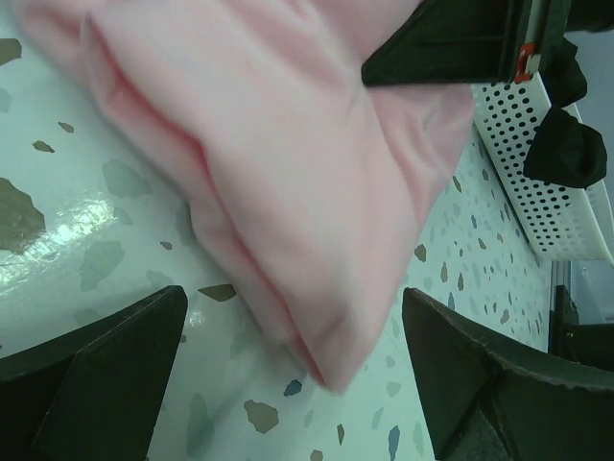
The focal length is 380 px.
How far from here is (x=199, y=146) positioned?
0.468 feet

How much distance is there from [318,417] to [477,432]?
0.405ft

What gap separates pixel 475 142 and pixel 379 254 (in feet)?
1.128

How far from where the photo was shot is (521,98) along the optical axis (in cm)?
41.4

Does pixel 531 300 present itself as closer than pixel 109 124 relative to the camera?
No

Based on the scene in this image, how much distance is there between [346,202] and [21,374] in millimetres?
142

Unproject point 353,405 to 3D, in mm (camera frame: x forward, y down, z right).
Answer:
(210, 97, 23)

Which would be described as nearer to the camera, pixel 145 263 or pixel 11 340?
pixel 11 340

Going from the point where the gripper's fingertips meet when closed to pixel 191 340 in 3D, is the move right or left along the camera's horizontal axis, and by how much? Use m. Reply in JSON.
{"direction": "left", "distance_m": 0.042}

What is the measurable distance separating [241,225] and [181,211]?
0.108 feet

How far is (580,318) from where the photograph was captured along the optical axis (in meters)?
0.632

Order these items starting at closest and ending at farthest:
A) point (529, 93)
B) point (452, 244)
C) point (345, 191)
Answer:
point (345, 191), point (452, 244), point (529, 93)

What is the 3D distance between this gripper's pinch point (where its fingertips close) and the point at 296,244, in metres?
0.021

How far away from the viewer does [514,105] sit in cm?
42.5

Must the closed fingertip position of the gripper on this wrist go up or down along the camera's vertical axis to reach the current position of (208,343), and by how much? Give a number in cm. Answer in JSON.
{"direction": "down", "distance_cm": 2.2}

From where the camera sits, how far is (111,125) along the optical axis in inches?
5.93

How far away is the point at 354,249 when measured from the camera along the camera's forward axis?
17.8 cm

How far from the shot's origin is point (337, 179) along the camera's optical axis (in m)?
0.185

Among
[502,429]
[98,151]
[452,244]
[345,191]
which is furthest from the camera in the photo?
[452,244]

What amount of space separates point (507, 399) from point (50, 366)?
89 millimetres

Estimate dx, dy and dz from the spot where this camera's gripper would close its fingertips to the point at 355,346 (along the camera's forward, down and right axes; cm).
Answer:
(1.8, 2.6, 2.7)

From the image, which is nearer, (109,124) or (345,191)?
(109,124)

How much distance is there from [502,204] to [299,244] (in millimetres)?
418

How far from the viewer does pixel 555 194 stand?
450mm

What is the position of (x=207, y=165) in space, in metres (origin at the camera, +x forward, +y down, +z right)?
(0.144, -0.026, -0.041)

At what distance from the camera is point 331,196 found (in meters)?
0.177

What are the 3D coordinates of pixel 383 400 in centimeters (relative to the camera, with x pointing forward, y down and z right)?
(23.0, 10.3, 4.3)
